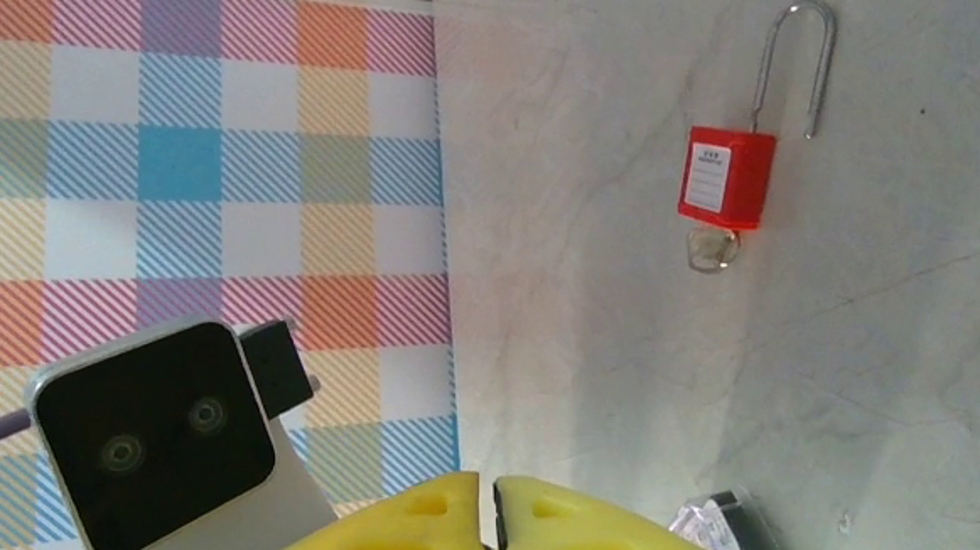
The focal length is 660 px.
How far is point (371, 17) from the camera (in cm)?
85.4
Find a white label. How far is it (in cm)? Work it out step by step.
Position in the image: (704, 193)
Endpoints: (702, 208), (712, 145)
Size in the image = √((712 - 702)² + (208 - 145)²) = 64 px
Physical size ≈ 3.1 cm
Depth = focal length × physical size / size in the image = 660 × 3.1 / 64 = 32.0 cm
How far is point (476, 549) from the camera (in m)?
0.07
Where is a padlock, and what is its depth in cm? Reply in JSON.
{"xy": [727, 167], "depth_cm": 30.5}
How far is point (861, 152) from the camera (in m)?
0.26
